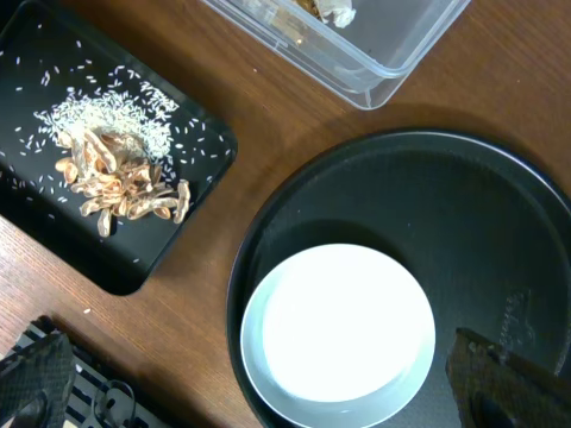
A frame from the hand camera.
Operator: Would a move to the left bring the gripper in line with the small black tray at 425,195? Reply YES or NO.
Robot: NO.
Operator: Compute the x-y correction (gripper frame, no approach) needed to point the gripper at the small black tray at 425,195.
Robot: Right: 6.2 in, down: 3.1 in.
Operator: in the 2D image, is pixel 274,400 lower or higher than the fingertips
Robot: Lower.
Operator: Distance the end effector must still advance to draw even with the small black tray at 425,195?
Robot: Approx. 11.0 in.
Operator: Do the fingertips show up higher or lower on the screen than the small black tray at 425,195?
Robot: Lower.
